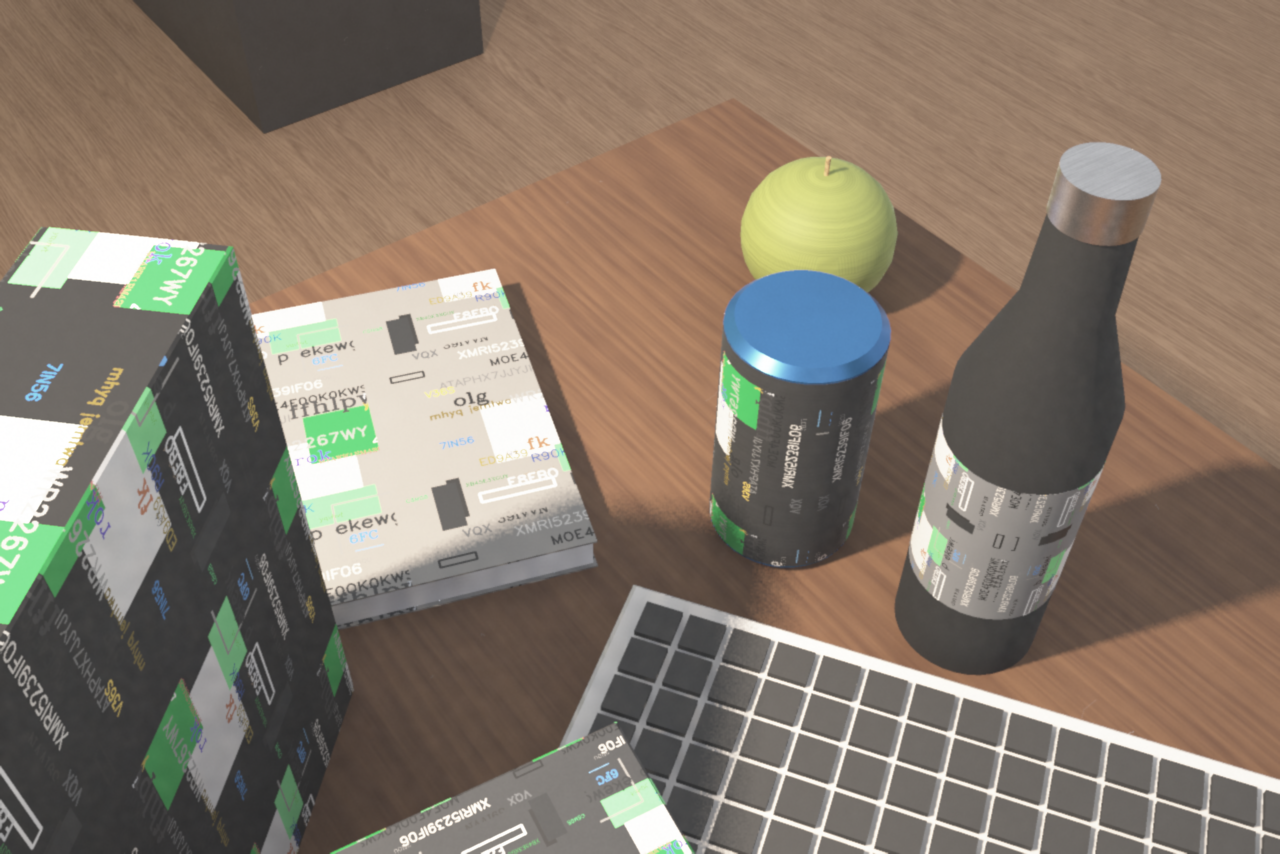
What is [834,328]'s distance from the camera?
505mm

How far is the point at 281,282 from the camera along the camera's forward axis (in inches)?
77.55

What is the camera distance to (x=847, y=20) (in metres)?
2.534

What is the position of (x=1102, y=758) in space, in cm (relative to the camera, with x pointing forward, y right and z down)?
(49.8, 17.8, 12.7)

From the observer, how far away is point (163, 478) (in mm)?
338

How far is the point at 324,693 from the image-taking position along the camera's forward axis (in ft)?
1.615

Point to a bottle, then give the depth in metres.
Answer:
(1027, 426), 0.438 metres

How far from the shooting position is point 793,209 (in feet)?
2.123

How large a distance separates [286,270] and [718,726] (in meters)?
1.634

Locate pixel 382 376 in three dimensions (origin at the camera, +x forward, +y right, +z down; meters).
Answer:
(0.632, -0.126, -0.025)

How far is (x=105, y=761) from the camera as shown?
323 millimetres

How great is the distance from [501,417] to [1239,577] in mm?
342

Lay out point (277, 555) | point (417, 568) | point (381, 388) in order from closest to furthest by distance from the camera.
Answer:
point (277, 555) → point (417, 568) → point (381, 388)

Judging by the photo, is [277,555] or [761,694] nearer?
[277,555]

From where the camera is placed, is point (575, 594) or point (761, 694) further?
point (575, 594)

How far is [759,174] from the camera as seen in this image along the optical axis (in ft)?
2.569

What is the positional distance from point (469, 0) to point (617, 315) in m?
1.817

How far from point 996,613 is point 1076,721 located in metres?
0.053
